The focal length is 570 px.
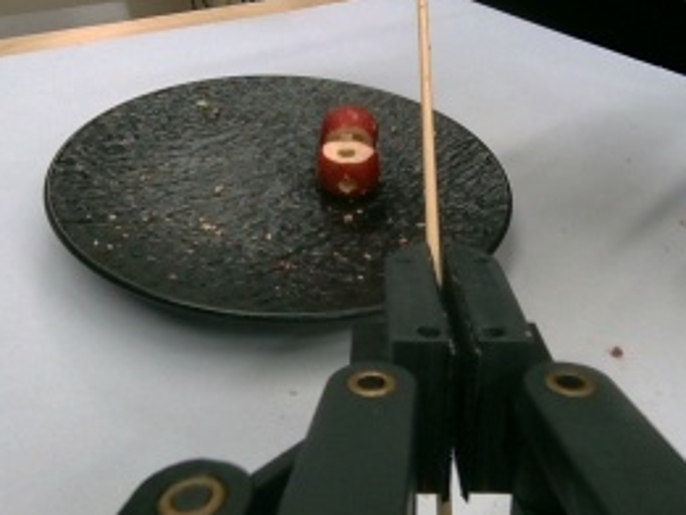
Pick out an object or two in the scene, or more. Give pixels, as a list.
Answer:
- skewer (424, 103)

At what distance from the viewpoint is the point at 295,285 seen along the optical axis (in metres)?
0.22

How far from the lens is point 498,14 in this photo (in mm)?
575

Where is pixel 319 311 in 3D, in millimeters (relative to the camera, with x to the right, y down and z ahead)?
(-8, 18, 196)

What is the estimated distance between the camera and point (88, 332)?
0.694 feet

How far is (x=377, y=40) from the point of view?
1.585 feet

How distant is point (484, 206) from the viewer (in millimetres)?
260

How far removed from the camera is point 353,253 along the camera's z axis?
0.24 m

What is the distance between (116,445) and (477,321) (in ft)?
0.46

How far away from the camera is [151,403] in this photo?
19.0 centimetres

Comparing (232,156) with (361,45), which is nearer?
(232,156)

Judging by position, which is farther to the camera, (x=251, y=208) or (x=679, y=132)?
(x=679, y=132)

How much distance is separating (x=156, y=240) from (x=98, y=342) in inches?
1.84

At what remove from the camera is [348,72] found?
1.389 feet

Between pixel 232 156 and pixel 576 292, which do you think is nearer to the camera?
pixel 576 292

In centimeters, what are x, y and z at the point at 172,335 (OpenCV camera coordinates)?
(-6.2, 2.8, 21.3)

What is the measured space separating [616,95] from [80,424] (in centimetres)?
42.2

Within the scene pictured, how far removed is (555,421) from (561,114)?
37.9 centimetres
